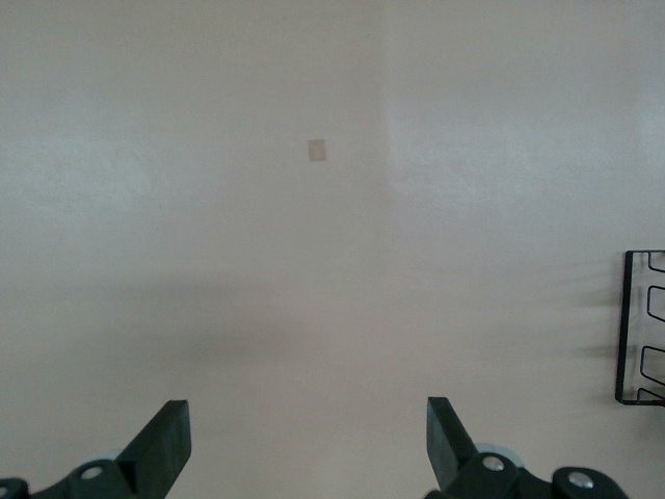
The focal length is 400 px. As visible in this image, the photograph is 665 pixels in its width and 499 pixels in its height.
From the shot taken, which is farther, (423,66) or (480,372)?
(480,372)

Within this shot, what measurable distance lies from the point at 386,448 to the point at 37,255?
0.583 meters

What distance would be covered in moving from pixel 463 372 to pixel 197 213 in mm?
448

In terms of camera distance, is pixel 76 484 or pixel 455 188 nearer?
pixel 76 484

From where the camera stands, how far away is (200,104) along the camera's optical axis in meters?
0.555

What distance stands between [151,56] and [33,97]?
0.573 ft

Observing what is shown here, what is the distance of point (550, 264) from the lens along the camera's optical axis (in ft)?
1.882

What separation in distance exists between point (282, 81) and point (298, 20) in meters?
0.084

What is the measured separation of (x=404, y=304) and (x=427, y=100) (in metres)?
0.286

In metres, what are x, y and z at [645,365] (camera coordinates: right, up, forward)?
(0.455, -0.163, 0.586)

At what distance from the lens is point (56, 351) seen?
589 millimetres

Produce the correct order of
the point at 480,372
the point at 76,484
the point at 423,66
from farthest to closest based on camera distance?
1. the point at 480,372
2. the point at 423,66
3. the point at 76,484

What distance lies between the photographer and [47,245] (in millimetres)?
575

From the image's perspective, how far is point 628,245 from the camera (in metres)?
0.570

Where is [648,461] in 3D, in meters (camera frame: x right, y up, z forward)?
(0.469, -0.310, 0.600)

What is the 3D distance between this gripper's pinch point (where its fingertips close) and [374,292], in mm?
420

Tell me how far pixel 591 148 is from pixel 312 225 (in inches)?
15.97

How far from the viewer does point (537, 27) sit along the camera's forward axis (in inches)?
21.38

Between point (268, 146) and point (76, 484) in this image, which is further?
point (268, 146)

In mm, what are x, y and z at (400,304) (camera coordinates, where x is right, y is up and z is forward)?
(93, -72, 580)

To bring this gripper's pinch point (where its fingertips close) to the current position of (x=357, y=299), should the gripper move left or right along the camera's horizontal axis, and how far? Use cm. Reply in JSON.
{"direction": "right", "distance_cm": 4.2}

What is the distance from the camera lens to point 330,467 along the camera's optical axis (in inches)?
23.77

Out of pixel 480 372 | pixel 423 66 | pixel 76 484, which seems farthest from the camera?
pixel 480 372

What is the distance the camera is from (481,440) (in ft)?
1.965

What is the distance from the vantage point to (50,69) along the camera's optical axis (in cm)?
55.2

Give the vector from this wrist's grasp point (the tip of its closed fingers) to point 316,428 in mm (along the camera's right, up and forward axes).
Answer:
(-19, -198, 434)

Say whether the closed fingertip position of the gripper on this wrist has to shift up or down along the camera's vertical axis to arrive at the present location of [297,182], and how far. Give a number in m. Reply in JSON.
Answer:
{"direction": "up", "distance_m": 0.162}
